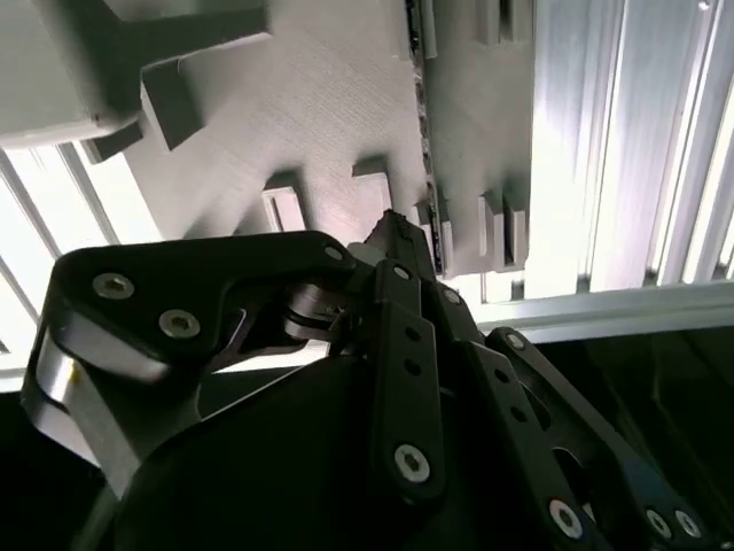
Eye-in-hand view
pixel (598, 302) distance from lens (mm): 282
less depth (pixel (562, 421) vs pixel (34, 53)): pixel (34, 53)
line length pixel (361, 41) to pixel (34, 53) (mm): 149
